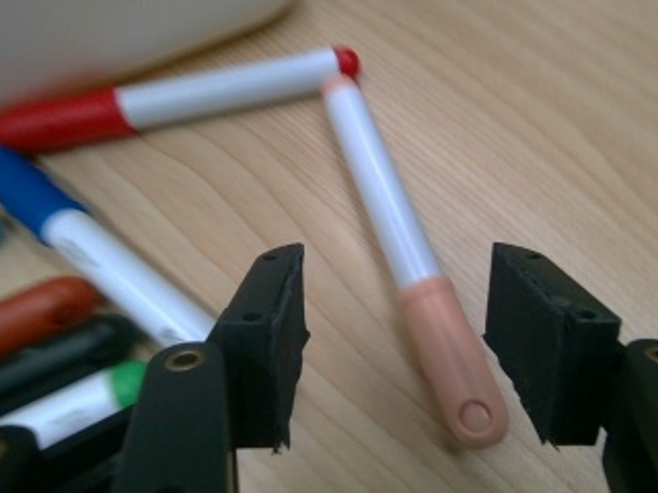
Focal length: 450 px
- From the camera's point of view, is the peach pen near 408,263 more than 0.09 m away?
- yes
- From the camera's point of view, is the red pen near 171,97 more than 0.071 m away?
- yes
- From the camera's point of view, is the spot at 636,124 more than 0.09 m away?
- yes
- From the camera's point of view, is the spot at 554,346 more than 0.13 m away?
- no
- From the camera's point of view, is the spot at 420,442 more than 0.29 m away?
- no
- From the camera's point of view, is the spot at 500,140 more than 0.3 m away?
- no
